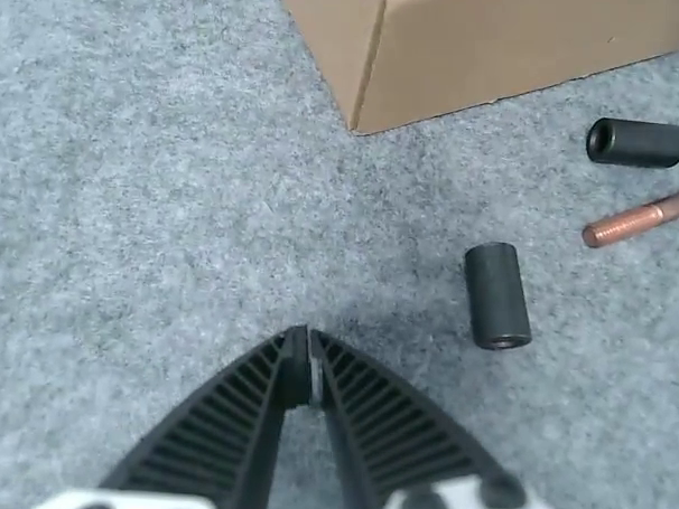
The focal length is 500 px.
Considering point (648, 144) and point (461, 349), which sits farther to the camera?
point (648, 144)

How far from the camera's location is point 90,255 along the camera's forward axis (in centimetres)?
17.4

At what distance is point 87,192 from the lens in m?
0.183

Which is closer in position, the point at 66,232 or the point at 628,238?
the point at 66,232

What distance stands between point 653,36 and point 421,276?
16.0 centimetres

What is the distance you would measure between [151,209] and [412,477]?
0.461ft

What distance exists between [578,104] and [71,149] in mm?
216

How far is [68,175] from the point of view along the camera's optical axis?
0.605 feet

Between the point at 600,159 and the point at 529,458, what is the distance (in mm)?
127

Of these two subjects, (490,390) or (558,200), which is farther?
(558,200)

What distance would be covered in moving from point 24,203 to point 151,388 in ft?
0.268

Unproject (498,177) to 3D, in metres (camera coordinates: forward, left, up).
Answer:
(0.210, -0.066, 0.032)

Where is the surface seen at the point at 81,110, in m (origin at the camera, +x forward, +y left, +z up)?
(0.196, 0.100, 0.056)

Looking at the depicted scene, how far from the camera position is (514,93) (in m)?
0.224

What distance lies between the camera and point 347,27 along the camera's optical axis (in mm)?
175

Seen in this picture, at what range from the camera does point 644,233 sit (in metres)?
0.208

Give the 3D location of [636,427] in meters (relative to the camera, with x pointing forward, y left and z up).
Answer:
(0.175, -0.103, -0.060)

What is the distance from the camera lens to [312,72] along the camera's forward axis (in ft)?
0.719

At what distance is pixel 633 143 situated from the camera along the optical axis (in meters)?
0.207

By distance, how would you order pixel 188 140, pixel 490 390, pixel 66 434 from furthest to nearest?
pixel 188 140 > pixel 490 390 > pixel 66 434

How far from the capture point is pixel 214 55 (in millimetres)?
216

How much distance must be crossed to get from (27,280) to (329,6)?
0.140 m

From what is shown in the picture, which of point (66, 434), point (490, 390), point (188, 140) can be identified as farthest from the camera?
point (188, 140)
